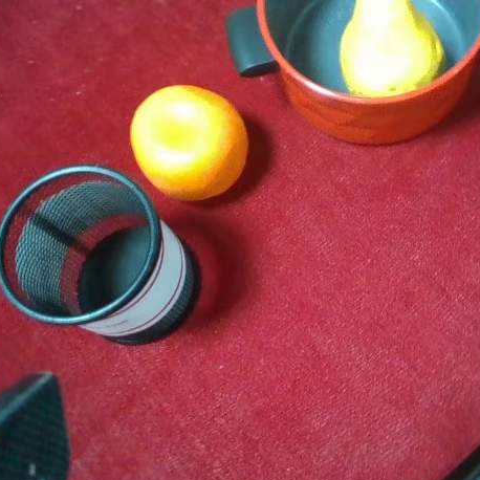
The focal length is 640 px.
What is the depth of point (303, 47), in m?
0.468
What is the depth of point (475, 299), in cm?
41.0
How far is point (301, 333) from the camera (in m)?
0.413
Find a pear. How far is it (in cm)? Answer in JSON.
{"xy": [388, 46], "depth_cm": 39.0}
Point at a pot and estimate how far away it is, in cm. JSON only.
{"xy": [372, 109], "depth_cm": 38.6}
